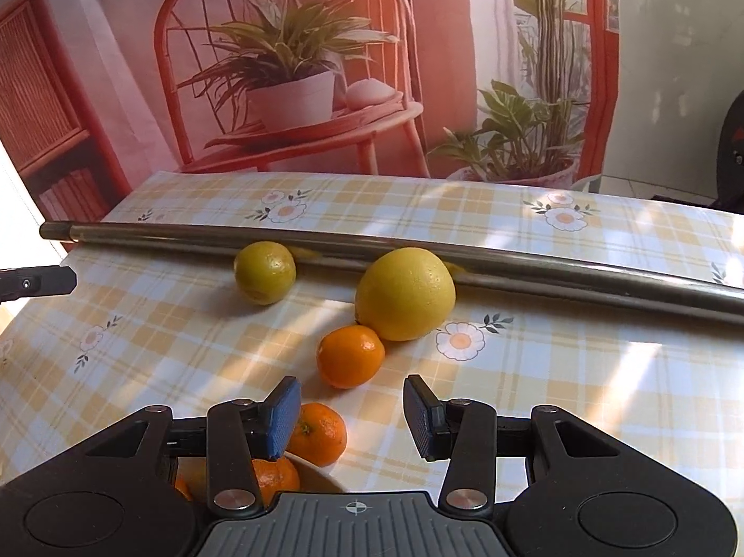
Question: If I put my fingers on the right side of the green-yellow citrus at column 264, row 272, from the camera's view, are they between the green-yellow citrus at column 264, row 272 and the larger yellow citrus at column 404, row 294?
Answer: yes

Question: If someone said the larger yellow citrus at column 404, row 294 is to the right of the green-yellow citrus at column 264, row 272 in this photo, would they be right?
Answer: yes

